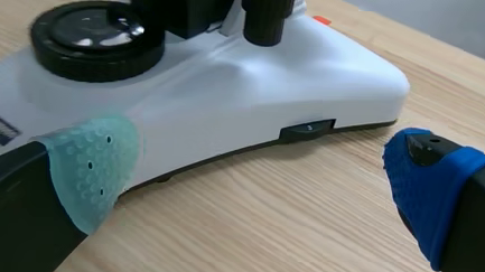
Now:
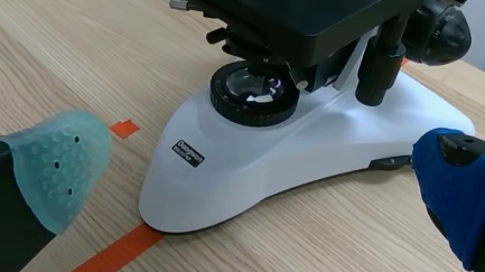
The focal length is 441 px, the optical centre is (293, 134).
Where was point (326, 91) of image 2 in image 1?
[209, 38]
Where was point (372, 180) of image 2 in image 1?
[286, 155]
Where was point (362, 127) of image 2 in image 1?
[265, 84]
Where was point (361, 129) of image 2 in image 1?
[263, 87]
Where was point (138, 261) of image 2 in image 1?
out of view
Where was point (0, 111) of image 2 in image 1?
out of view
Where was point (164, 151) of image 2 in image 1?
out of view
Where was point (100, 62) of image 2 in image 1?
out of view
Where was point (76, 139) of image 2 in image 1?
on the gripper
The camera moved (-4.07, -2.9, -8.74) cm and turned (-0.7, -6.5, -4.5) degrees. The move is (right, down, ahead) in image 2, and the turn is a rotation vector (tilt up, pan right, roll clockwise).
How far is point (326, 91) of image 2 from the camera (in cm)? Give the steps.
Same point in image 1: (209, 38)
Lens distortion: small
Without the rotation = (209, 38) rotated by (0.7, 6.5, 4.5) degrees = (268, 29)
Disparity in y = 29 - 91 = -62 px
Pixels from centre = 29 - 134 = -105 px
Depth = (focal length * move down - pixels from centre * move ahead) / disparity = (441 * (-2.9) - (-105) * (-8.74)) / (-62) = (-1278.9 - 917.7) / (-62) = -2196.6 / (-62) = 35.4 cm
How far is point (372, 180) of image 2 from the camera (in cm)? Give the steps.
Same point in image 1: (286, 155)
Lens distortion: small
Without the rotation = (286, 155) rotated by (0.7, 6.5, 4.5) degrees = (335, 151)
Disparity in x = 335 - 372 = -37 px
Pixels from centre = 335 - 293 = 42 px
Depth = (focal length * move right - pixels from centre * move ahead) / disparity = (441 * (-4.07) - 42 * (-8.74)) / (-37) = (-1794.87 - (-367.08)) / (-37) = -1427.79 / (-37) = 38.6 cm
